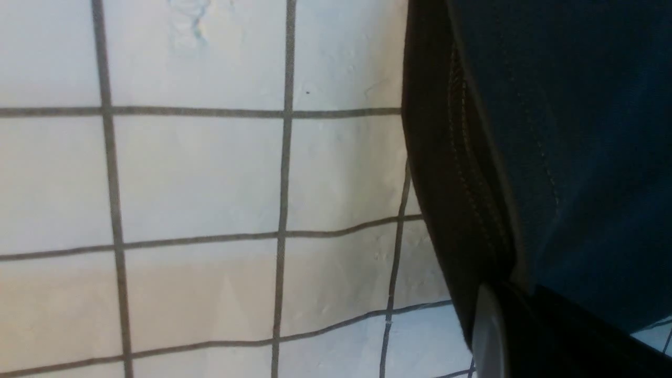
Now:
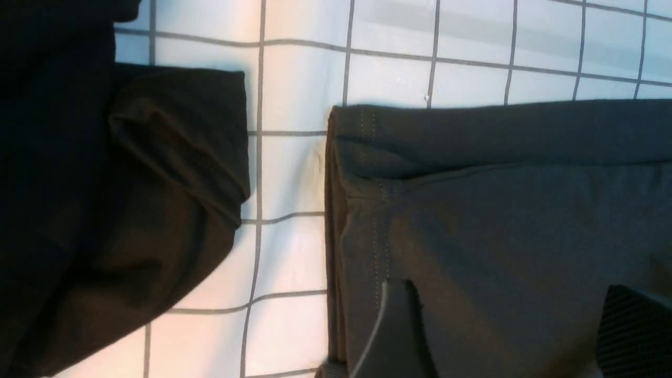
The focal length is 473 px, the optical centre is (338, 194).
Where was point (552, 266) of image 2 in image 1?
out of view
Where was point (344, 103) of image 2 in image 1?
out of view
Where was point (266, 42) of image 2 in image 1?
out of view
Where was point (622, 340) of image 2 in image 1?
on the gripper
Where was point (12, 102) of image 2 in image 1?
out of view
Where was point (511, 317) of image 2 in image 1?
out of view
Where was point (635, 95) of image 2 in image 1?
out of view
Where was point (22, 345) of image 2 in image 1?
out of view
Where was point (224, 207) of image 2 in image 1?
out of view
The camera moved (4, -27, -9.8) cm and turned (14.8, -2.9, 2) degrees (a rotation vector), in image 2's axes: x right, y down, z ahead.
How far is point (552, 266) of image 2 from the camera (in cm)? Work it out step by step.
Match in image 1: out of view, so can't triangulate
Depth ≈ 27.7 cm
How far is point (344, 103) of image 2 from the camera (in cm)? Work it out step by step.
Match in image 1: out of view, so can't triangulate
Depth ≈ 22.8 cm
